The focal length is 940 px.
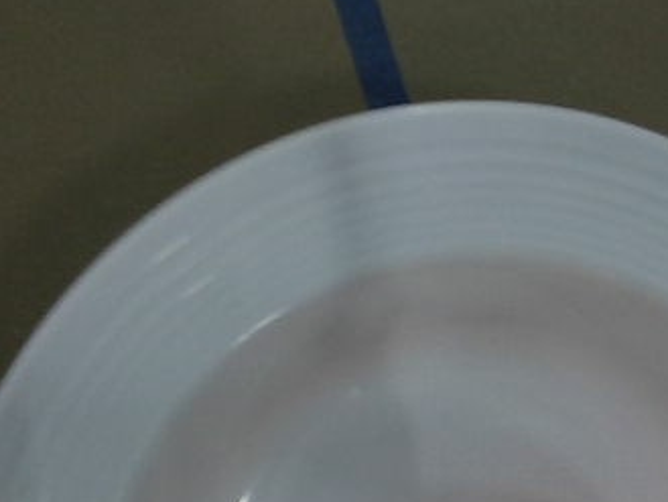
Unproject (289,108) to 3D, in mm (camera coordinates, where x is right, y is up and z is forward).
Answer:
(-11, 34, 227)

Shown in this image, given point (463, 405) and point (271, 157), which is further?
point (463, 405)

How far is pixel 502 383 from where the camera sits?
0.712 feet

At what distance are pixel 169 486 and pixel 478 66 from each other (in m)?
0.121

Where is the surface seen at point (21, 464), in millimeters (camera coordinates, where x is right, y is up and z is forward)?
(-62, -42, 194)

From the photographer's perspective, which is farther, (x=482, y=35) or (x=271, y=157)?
(x=482, y=35)

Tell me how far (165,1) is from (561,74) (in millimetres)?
99

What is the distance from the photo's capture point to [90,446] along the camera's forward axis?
0.642 feet

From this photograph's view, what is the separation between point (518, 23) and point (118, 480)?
0.140 m

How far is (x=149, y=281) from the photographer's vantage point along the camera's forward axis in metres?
0.195

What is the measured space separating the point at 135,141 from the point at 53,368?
0.059 meters

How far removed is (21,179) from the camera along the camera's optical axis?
0.734 feet

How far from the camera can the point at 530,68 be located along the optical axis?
0.231 metres

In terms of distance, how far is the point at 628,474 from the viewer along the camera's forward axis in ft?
0.725

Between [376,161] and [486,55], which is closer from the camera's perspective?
[376,161]

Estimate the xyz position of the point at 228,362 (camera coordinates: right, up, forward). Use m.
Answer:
(-0.022, -0.023, 0.199)

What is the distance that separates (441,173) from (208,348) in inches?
2.37

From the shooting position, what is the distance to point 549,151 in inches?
7.74

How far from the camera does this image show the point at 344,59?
228mm

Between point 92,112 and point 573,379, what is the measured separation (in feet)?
0.421

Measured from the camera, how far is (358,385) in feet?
0.698
